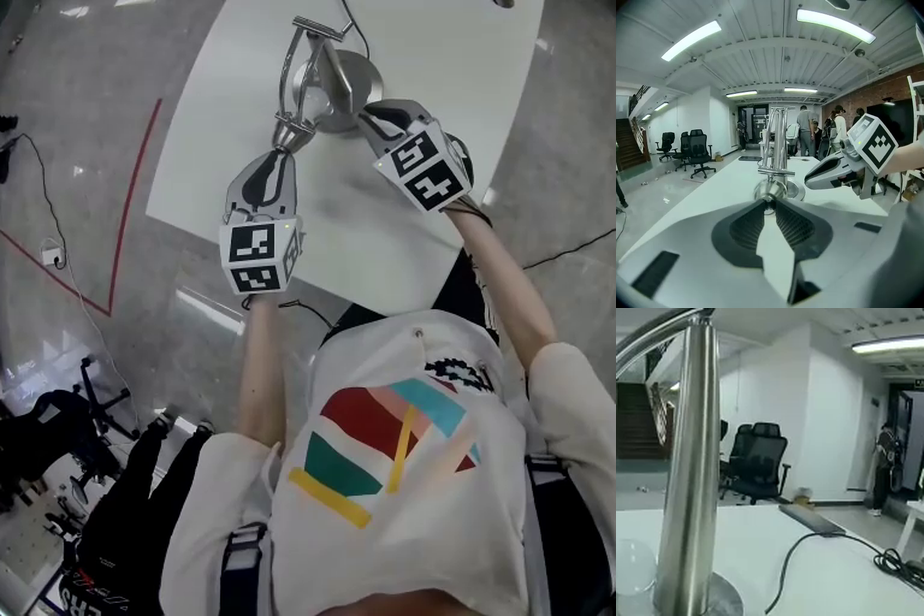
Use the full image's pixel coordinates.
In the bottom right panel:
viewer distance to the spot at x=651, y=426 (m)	4.50
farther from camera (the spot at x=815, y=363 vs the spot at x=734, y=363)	spot at x=734, y=363
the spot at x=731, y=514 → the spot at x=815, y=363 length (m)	3.61
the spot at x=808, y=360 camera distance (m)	3.52
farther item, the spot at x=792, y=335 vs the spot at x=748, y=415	spot at x=748, y=415
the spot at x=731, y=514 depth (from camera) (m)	0.48
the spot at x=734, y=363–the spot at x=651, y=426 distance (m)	2.34
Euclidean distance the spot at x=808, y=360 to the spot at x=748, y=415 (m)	1.54
